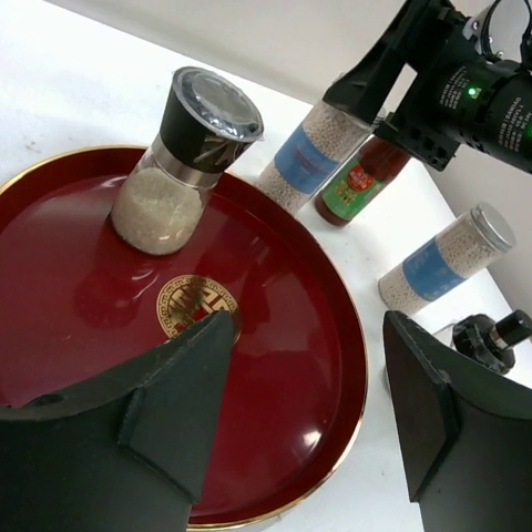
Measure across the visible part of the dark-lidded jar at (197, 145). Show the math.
True size ≈ 13.8 cm
Opposite edges: (147, 252), (228, 82)
Size in pixels = √((228 − 147)² + (252 − 82)²) = 188 px
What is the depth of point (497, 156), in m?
0.287
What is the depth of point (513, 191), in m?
0.793
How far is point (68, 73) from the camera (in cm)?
39.3
